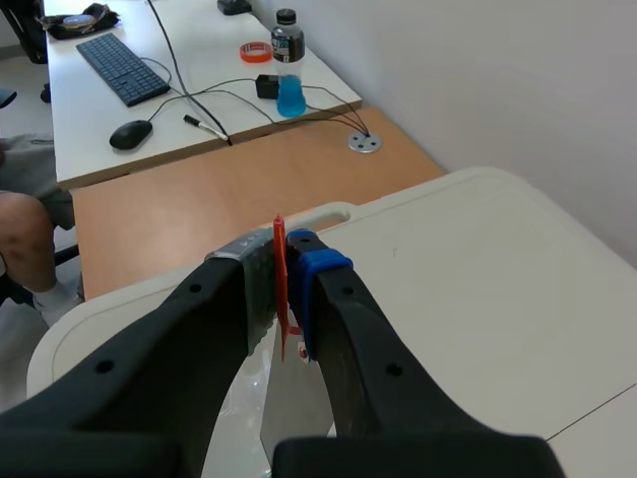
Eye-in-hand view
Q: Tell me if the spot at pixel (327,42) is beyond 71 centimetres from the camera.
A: Yes.
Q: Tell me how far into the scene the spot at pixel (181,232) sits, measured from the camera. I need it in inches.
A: 27.9 inches.
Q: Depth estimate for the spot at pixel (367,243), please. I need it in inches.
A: 16.1 inches.
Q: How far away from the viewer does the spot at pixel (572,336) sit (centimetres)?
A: 34.0 centimetres.
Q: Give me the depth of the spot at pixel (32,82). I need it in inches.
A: 91.1 inches.
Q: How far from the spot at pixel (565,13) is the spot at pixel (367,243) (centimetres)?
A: 39.5 centimetres.
